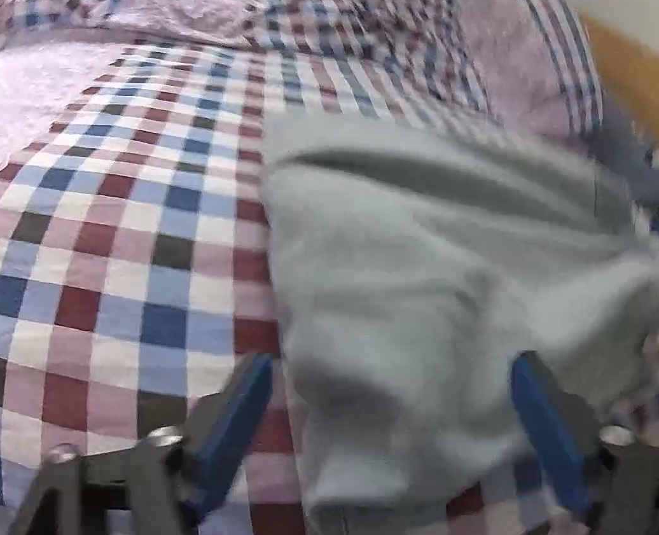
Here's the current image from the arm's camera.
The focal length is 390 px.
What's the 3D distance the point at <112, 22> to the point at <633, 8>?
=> About 166.3 centimetres.
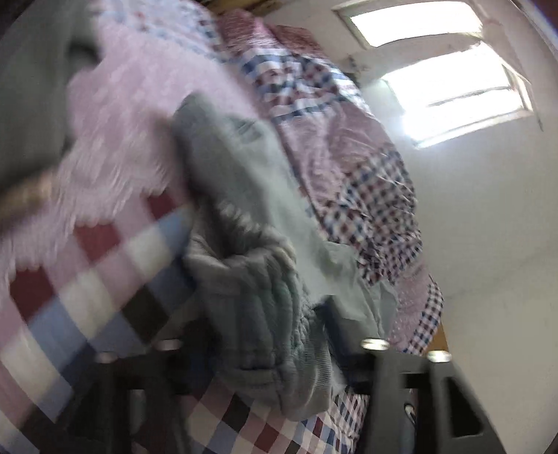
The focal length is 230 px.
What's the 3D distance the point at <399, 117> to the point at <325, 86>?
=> About 65.0 centimetres.
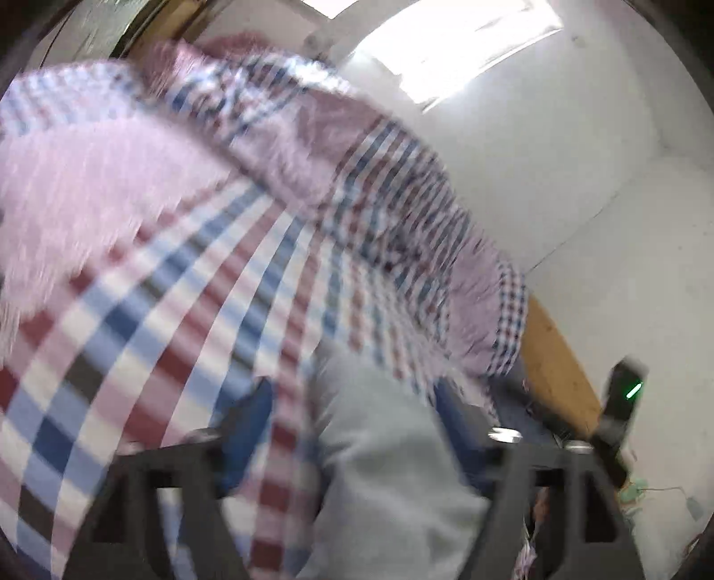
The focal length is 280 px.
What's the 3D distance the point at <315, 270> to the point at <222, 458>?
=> About 40.0 centimetres.
